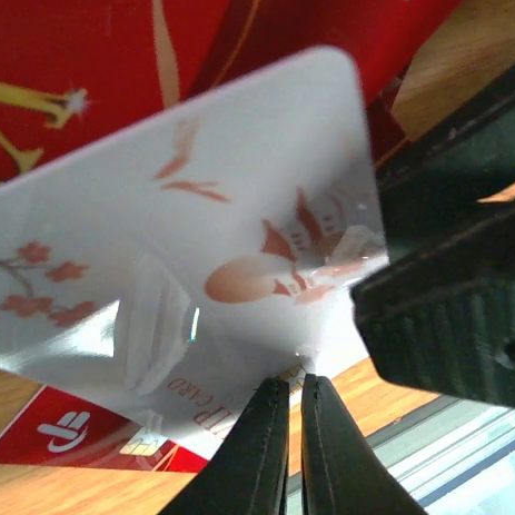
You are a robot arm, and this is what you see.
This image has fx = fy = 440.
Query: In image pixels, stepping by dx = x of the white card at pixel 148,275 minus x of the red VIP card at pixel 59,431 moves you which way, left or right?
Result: right
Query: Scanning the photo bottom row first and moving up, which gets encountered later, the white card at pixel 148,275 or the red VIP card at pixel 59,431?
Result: the white card
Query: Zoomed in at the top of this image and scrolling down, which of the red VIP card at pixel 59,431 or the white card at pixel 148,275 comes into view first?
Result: the white card
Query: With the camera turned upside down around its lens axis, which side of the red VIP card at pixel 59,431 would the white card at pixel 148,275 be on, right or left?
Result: left
